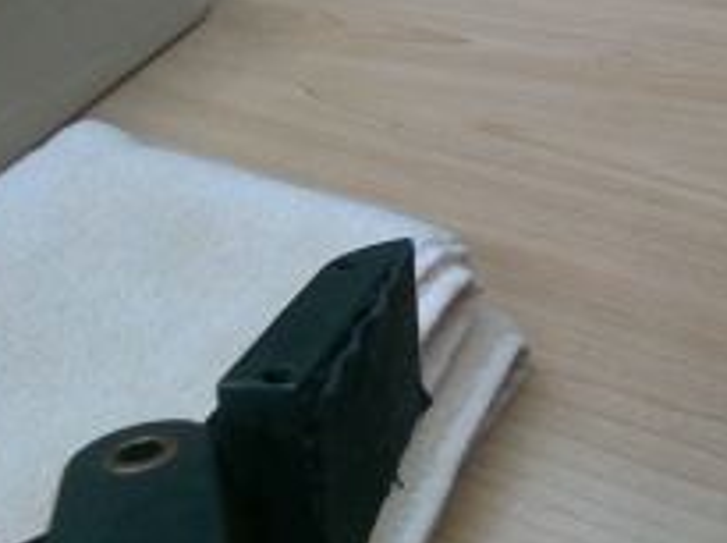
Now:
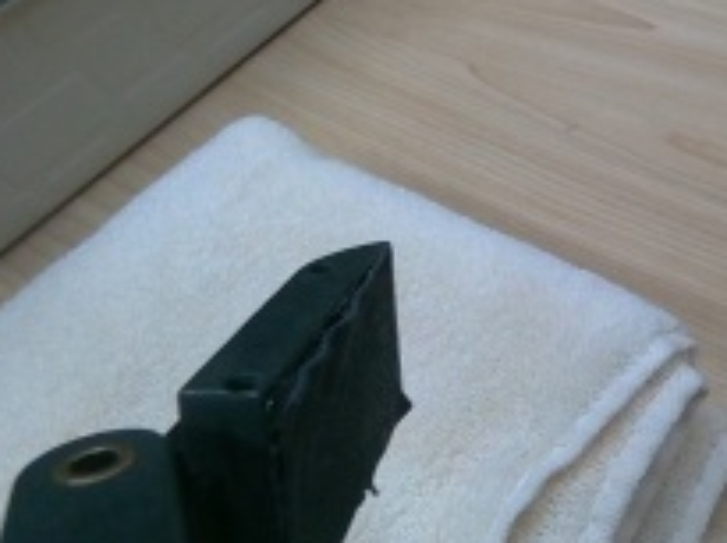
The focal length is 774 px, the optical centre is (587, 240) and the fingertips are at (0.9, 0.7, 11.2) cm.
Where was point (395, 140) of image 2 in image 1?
[236, 153]
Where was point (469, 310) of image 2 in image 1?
[273, 242]
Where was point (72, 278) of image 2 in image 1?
out of view
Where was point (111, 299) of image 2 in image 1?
out of view
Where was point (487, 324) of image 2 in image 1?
[291, 252]
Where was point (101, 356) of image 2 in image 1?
out of view
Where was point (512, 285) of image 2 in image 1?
[312, 220]
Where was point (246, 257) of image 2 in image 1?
[76, 226]
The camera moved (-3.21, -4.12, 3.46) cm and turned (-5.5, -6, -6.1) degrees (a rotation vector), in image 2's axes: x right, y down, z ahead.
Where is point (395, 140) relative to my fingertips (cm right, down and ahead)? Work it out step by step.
Same point in image 1: (236, 153)
Lens distortion: small
Without the rotation = (236, 153) rotated by (5.5, 6, 6.1) degrees = (339, 50)
Parallax in y = 50 - 140 = -90 px
Pixels from centre = 50 - 240 = -190 px
Depth = (focal length × move down - pixels from centre × move ahead) / parallax = (774 × (-4.12) - (-190) × 3.46) / (-90) = (-3188.88 - (-657.4)) / (-90) = -2531.48 / (-90) = 28.1 cm
Right of the camera = (x - centre x) × depth / focal length = (395 - 587) × 28.1 / 774 = -7.0 cm
Down from the camera = (y - centre y) × depth / focal length = (140 - 240) × 28.1 / 774 = -3.6 cm
Offset = (right, down, depth) - fingertips = (-7.0, -3.6, 28.1) - (0.9, 0.7, 11.2) = (-7.9, -4.3, 16.9) cm
Between the fingers? no
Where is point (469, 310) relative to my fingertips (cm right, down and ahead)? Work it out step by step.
Same point in image 1: (273, 242)
Lens distortion: small
Without the rotation = (273, 242) rotated by (5.5, 6, 6.1) degrees = (368, 141)
Parallax in y = 141 - 310 = -169 px
Pixels from centre = 141 - 240 = -99 px
Depth = (focal length × move down - pixels from centre × move ahead) / parallax = (774 × (-4.12) - (-99) × 3.46) / (-169) = (-3188.88 - (-342.54)) / (-169) = -2846.34 / (-169) = 16.8 cm
Right of the camera = (x - centre x) × depth / focal length = (469 - 587) × 16.8 / 774 = -2.6 cm
Down from the camera = (y - centre y) × depth / focal length = (310 - 240) × 16.8 / 774 = 1.5 cm
Offset = (right, down, depth) - fingertips = (-2.6, 1.5, 16.8) - (0.9, 0.7, 11.2) = (-3.5, 0.8, 5.6) cm
Between the fingers? no
